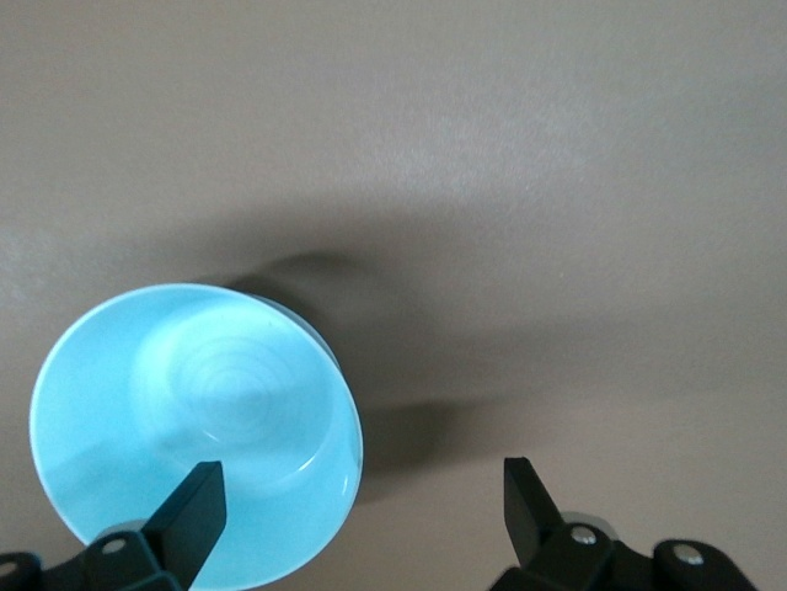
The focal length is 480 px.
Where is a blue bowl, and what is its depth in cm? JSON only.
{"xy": [176, 376], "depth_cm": 21.6}
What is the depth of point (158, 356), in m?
0.212
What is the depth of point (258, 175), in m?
0.204
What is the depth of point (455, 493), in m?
0.229
